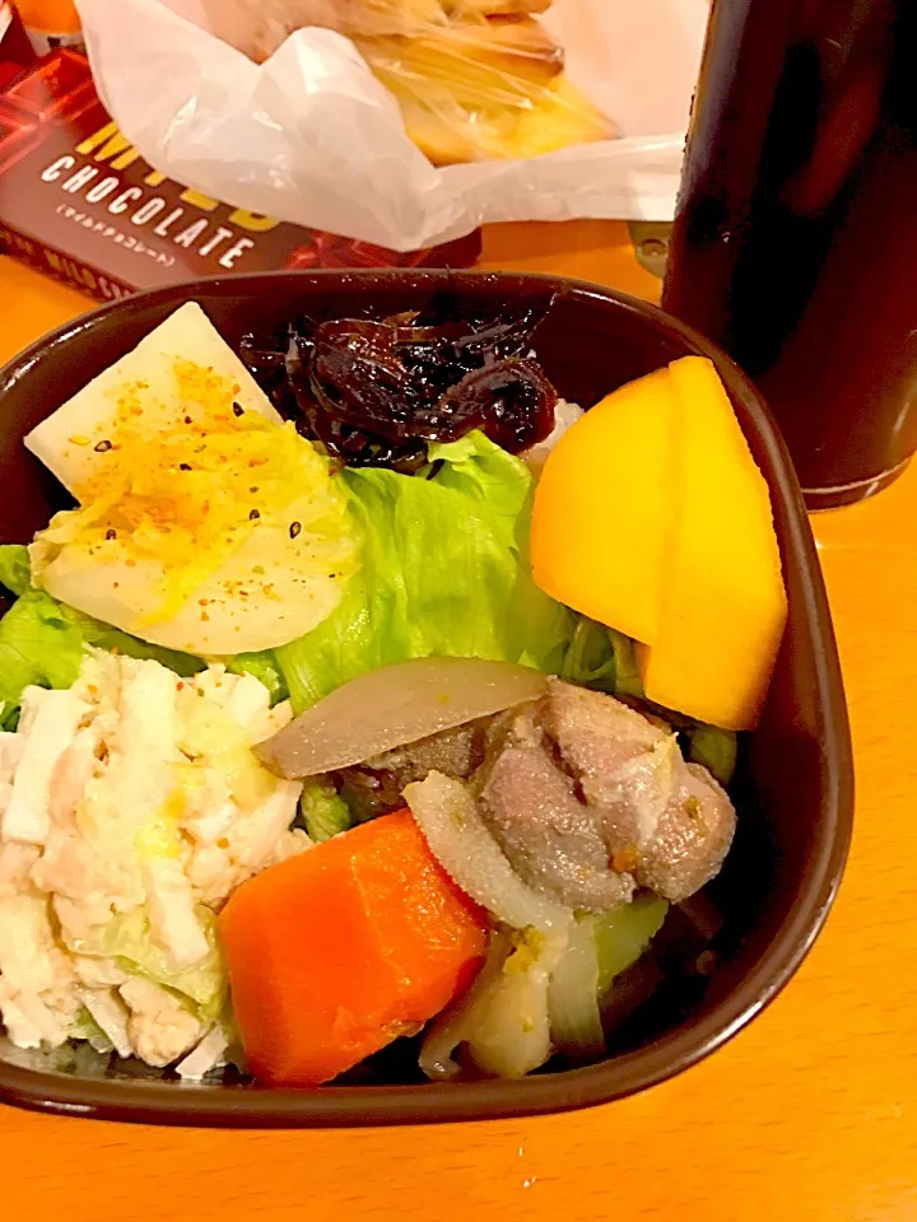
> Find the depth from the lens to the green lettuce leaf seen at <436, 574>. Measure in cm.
Approx. 27.2 cm
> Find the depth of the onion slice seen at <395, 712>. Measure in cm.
Approx. 25.1 cm
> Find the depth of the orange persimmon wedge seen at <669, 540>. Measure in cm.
Approx. 24.6 cm
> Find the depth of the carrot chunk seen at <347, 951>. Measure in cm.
Approx. 23.1 cm
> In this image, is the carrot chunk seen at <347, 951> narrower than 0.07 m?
Yes
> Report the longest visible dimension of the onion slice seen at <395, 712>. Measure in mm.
Approx. 42 mm
